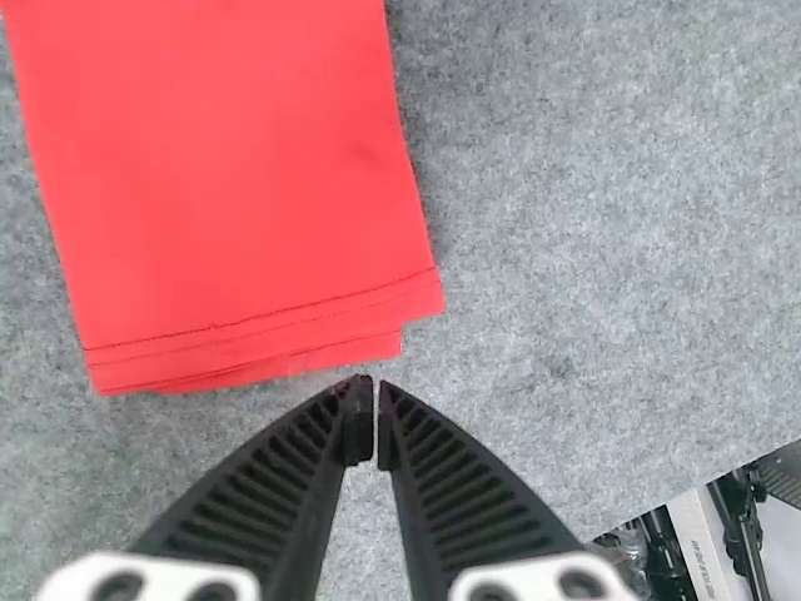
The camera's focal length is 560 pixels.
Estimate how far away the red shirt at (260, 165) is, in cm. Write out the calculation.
Actual size ≈ 14.6 cm
Edges: (45, 209), (403, 136)
Size in the image = √((403 - 45)² + (209 - 136)²) = 365 px
Distance from the camera = focal length · actual size / size in the image = 560 · 14.6 / 365 = 22.4 cm
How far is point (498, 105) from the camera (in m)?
0.28
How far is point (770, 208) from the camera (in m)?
0.31
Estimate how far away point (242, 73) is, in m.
0.22
